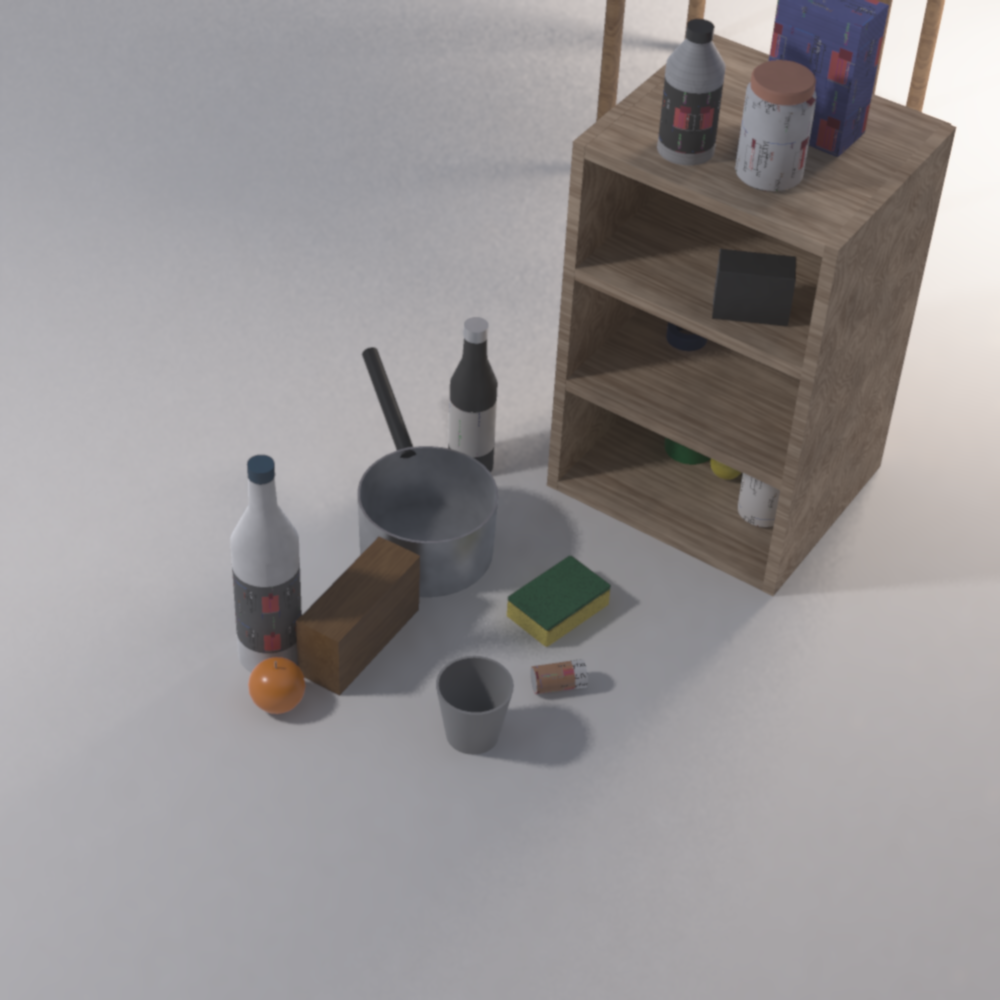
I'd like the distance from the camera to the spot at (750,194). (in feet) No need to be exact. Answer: 7 ft
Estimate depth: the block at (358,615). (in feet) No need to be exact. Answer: 8 ft
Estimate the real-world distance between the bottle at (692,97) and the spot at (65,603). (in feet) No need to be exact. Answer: 3 ft
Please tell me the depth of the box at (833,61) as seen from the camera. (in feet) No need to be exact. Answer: 7 ft
